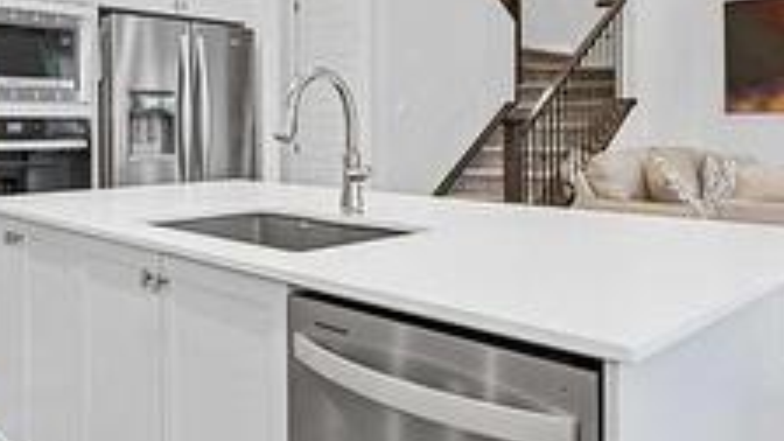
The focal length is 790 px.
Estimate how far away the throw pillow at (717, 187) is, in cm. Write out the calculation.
Opposite edges: (720, 154), (717, 215)
Real span ≈ 24.8 cm
Span in the image = √((720 − 717)² + (215 − 154)²) = 61 px
Depth = focal length × real span / span in the image = 790 × 24.8 / 61 = 321.2 cm
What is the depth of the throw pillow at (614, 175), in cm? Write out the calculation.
Opposite edges: (584, 175), (644, 175)
Real span ≈ 25.9 cm
Span in the image = 644 − 584 = 60 px
Depth = focal length × real span / span in the image = 790 × 25.9 / 60 = 341.0 cm
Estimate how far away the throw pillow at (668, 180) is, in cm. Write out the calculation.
Opposite edges: (644, 177), (698, 177)
Real span ≈ 22.5 cm
Span in the image = 698 − 644 = 54 px
Depth = focal length × real span / span in the image = 790 × 22.5 / 54 = 329.2 cm
